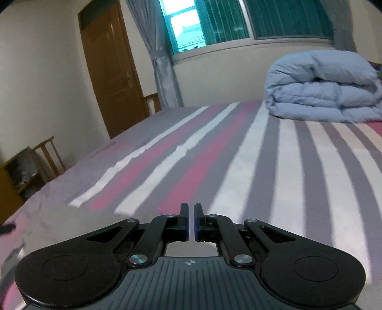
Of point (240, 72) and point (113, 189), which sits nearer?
point (113, 189)

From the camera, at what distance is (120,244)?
0.07 metres

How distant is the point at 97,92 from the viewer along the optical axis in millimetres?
1953

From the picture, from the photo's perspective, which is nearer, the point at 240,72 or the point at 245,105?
the point at 245,105

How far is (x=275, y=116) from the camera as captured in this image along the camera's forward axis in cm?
49.0

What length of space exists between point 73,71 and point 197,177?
2467 mm

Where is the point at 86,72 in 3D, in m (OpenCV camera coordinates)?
(-1.426, -1.253, 1.855)

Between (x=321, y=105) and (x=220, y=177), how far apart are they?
50.6 centimetres

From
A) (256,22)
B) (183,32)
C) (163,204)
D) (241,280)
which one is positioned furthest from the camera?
(183,32)

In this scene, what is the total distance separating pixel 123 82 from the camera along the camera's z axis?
5.714ft

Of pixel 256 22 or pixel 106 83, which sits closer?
pixel 256 22

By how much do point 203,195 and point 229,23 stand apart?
1.62 meters

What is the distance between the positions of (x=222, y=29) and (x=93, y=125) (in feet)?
6.33

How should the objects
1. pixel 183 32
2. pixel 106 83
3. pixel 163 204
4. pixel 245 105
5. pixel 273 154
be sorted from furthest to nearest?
pixel 106 83 > pixel 183 32 > pixel 245 105 > pixel 273 154 > pixel 163 204

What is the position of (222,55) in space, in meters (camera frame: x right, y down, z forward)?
(0.260, -0.943, 1.309)

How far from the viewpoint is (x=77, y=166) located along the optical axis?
0.53 m

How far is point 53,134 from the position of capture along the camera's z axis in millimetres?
1600

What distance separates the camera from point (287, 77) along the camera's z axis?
20.78 inches

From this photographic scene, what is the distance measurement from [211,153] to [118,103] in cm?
193.2

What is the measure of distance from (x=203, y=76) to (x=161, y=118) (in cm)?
86.5

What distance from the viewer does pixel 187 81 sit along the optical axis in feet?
5.03

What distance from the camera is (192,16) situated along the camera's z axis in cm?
124.2

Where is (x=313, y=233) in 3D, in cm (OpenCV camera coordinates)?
(12.4, 7.0, 14.1)
